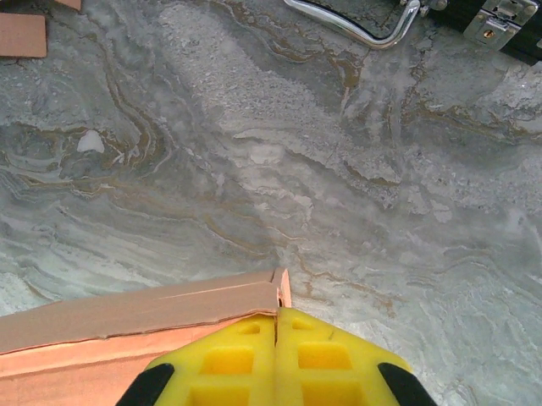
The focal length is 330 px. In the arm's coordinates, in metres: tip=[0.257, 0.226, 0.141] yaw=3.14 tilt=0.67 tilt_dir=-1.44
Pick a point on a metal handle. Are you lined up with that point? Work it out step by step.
Metal handle: pixel (324, 16)
Where the gripper would land, going straight down: (295, 299)
Gap right in the picture ≈ 0.030 m
Gap up in the picture ≈ 0.201 m
Picture right, in the arm's axes = (cos(yaw), sin(yaw)) = (cos(3.14), sin(3.14)) = (-1.000, 0.002)
Picture up, in the arm's axes = (-sin(yaw), cos(yaw)) = (-0.002, -1.000)
Move = gap right × picture right + gap up × picture up = 0.030 × (-1.000, 0.002) + 0.201 × (-0.002, -1.000) = (-0.030, -0.201) m
New position = tip + move = (0.257, 0.226) + (-0.030, -0.201) = (0.227, 0.025) m
Distance to move = √((-0.030)² + (-0.201)²) = 0.203 m
Lined up (within 0.02 m)? 0.203 ≥ 0.02, so no
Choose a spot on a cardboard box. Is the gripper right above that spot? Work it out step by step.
Cardboard box: pixel (74, 353)
Where the gripper would land, going straight down: (295, 299)
Gap right in the picture ≈ -0.071 m
Gap up in the picture ≈ -0.010 m
Picture right, in the arm's axes = (cos(yaw), sin(yaw)) = (cos(3.14), sin(3.14)) = (-1.000, 0.002)
Picture up, in the arm's axes = (-sin(yaw), cos(yaw)) = (-0.002, -1.000)
Move = gap right × picture right + gap up × picture up = -0.071 × (-1.000, 0.002) + (-0.010) × (-0.002, -1.000) = (0.071, 0.010) m
New position = tip + move = (0.257, 0.226) + (0.071, 0.010) = (0.328, 0.236) m
Distance to move = √(0.071² + 0.010²) = 0.072 m
Lined up (within 0.02 m)? 0.072 ≥ 0.02, so no
